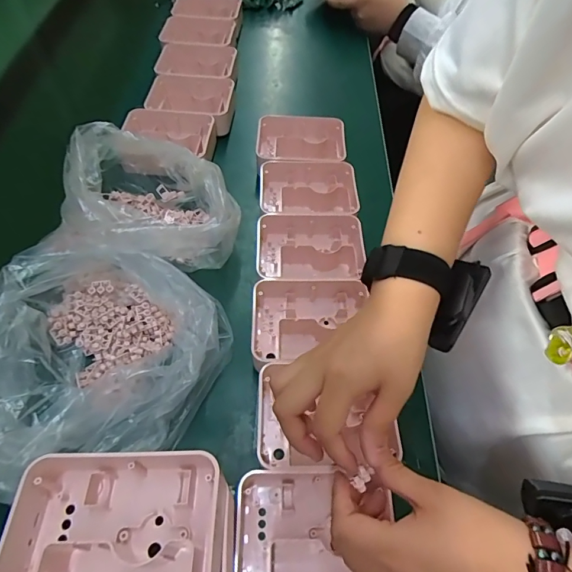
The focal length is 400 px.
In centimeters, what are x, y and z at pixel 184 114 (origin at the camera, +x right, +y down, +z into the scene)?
(-15.0, -25.3, 59.4)

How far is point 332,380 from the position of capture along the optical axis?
25.3 cm

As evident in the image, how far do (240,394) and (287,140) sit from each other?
14.42 inches

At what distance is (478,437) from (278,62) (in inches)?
28.08

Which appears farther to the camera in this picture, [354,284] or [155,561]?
[354,284]

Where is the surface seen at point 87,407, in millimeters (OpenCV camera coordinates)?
(-167, 102, 340)

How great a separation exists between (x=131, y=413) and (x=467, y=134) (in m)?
0.35

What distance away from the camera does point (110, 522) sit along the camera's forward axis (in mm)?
277

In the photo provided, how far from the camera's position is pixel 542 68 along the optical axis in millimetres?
212

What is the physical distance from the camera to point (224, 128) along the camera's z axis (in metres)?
0.62

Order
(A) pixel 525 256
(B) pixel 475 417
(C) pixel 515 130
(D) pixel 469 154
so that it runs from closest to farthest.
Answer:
(C) pixel 515 130
(D) pixel 469 154
(A) pixel 525 256
(B) pixel 475 417

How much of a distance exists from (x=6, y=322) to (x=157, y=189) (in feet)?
0.83

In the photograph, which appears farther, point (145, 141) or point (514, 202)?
point (145, 141)

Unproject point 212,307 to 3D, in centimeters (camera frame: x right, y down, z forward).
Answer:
(-7.4, 2.2, 40.8)

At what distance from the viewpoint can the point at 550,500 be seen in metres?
0.25

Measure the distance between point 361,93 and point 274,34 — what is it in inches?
8.66

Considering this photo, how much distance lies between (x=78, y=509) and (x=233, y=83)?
1.971 feet

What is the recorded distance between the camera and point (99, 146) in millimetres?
494

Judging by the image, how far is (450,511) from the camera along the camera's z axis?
23.3 cm

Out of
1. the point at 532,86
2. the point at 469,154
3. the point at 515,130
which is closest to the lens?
the point at 532,86

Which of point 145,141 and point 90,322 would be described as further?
point 145,141

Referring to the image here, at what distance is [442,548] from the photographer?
21.6cm

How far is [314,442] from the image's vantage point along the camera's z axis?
270mm
